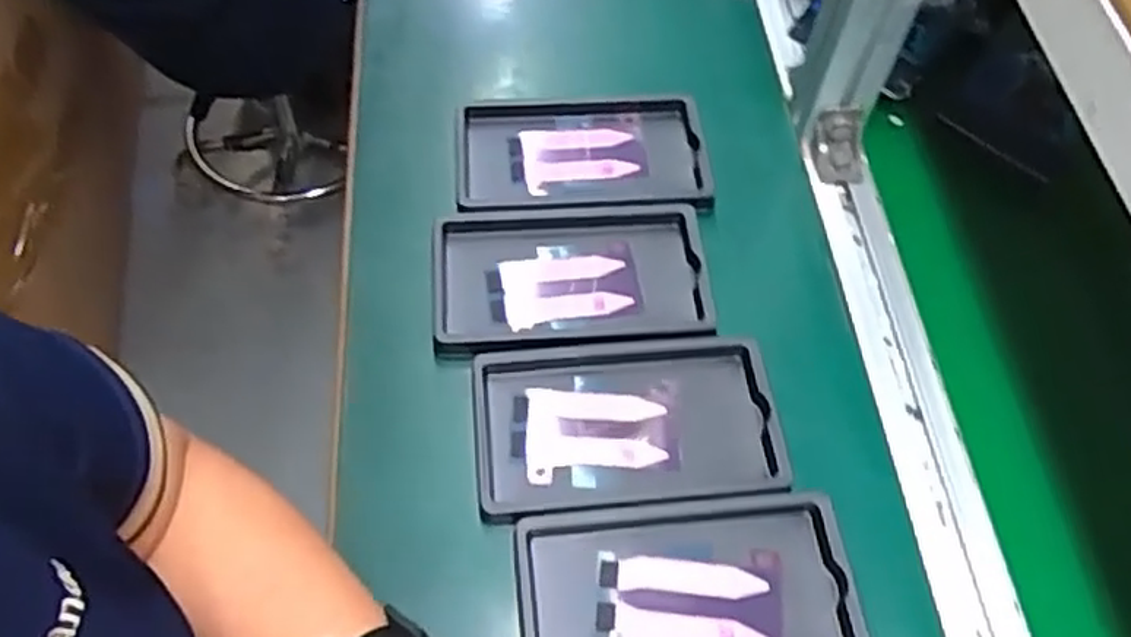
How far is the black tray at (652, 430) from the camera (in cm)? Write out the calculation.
Edges: (474, 446), (778, 420)
Physical size: about 16.3 cm
Apparent size = sqrt((778 - 474)^2 + (446 - 420)^2) = 305 px
Focal length: about 910 px
Distance = focal length * physical size / apparent size = 910 * 16.3 / 305 = 48.6 cm
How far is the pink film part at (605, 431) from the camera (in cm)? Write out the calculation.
Edges: (524, 436), (665, 436)
Physical size: about 7.6 cm
Apparent size = 665 - 524 = 141 px
Distance = focal length * physical size / apparent size = 910 * 7.6 / 141 = 49.0 cm
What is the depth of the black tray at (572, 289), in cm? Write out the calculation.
Edges: (432, 287), (705, 263)
Physical size: about 16.1 cm
Apparent size = sqrt((705 - 432)^2 + (287 - 263)^2) = 274 px
Distance = focal length * physical size / apparent size = 910 * 16.1 / 274 = 53.5 cm
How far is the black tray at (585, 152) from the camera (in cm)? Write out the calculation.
Edges: (456, 153), (705, 152)
Physical size: about 16.1 cm
Apparent size = sqrt((705 - 456)^2 + (153 - 152)^2) = 249 px
Distance = focal length * physical size / apparent size = 910 * 16.1 / 249 = 58.8 cm
